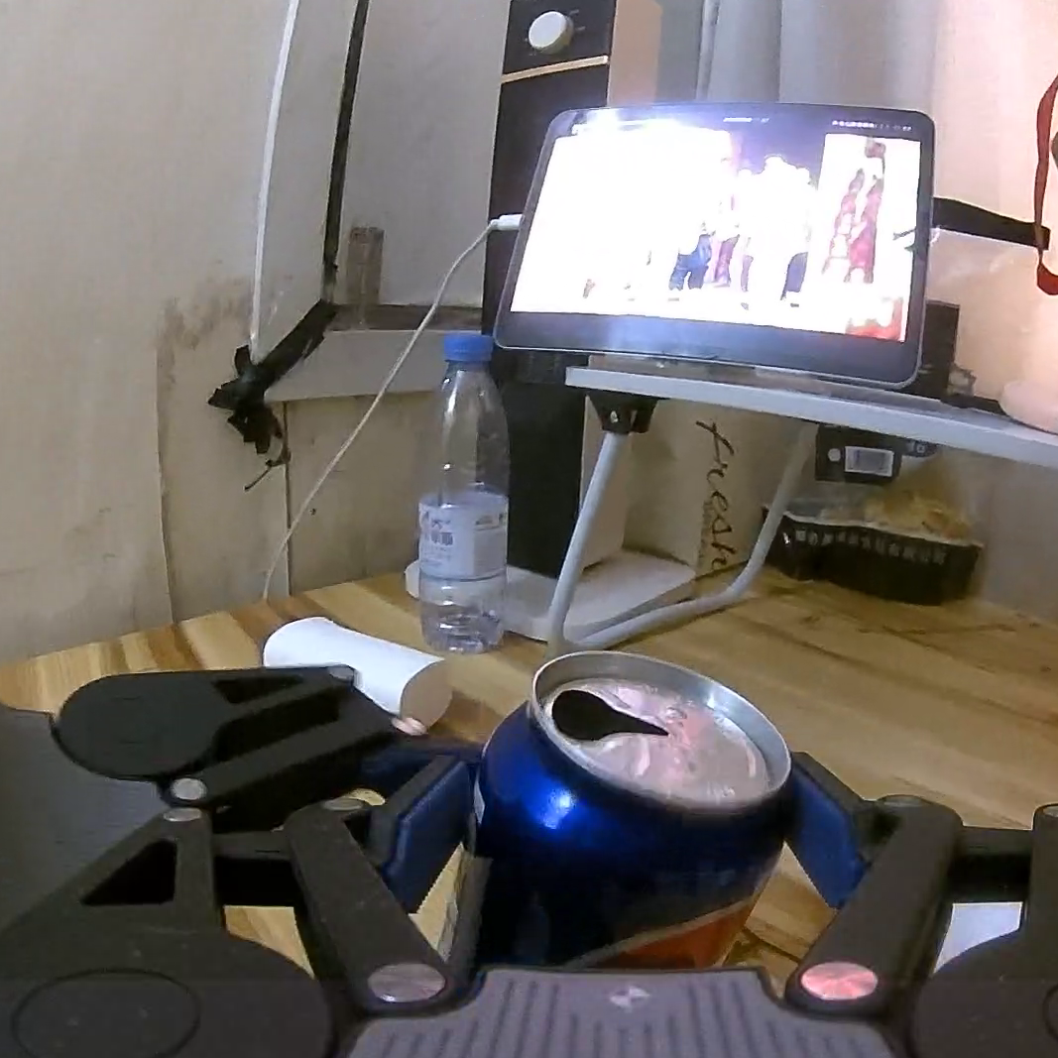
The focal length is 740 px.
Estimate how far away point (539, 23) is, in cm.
46.3
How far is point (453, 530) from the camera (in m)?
0.495
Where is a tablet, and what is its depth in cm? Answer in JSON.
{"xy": [764, 235], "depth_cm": 36.5}
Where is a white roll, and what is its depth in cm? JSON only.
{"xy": [401, 678], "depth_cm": 40.2}
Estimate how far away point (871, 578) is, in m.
0.721
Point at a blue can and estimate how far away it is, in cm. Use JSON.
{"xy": [632, 799], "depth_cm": 11.8}
